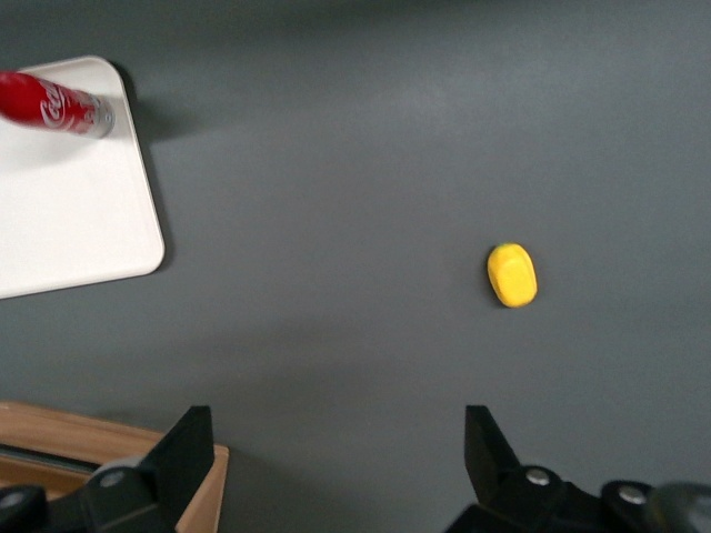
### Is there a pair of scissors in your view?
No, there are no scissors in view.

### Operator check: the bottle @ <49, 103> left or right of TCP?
left

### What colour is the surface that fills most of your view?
The surface is grey.

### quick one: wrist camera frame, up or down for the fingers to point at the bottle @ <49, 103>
up

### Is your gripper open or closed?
My gripper is open.

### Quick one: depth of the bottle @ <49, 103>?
roughly 41.2 centimetres

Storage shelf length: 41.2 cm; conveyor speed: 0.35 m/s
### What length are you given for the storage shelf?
The storage shelf is 41.2 cm long.

